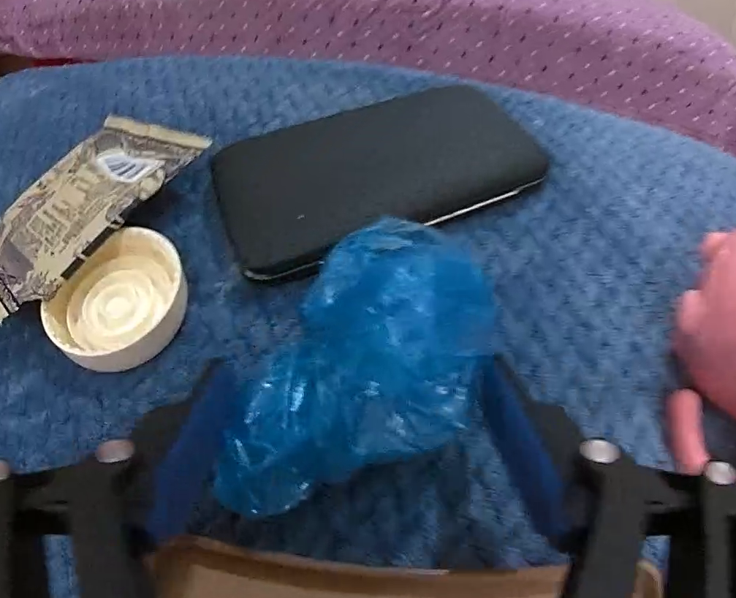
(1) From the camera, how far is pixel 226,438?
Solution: about 10.3 centimetres
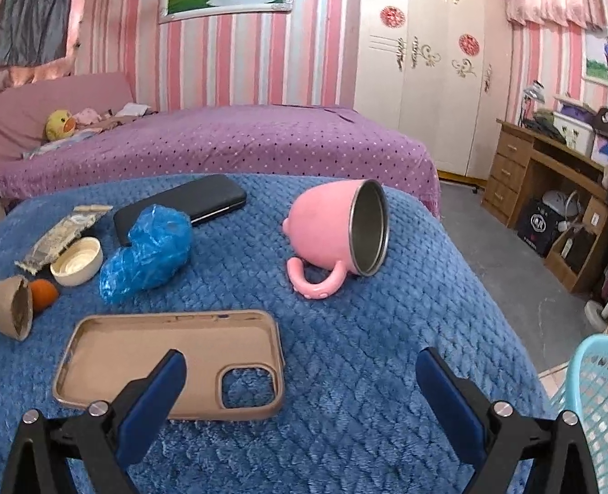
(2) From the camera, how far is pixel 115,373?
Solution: about 13.4 centimetres
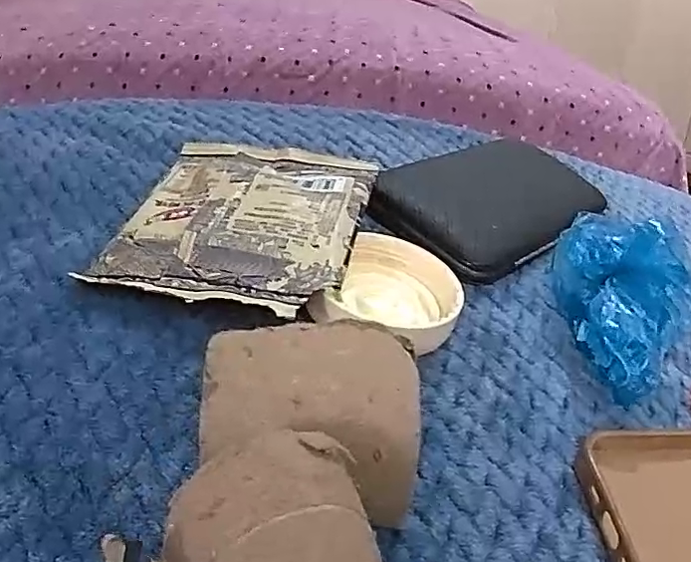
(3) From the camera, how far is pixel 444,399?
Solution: about 20.8 centimetres
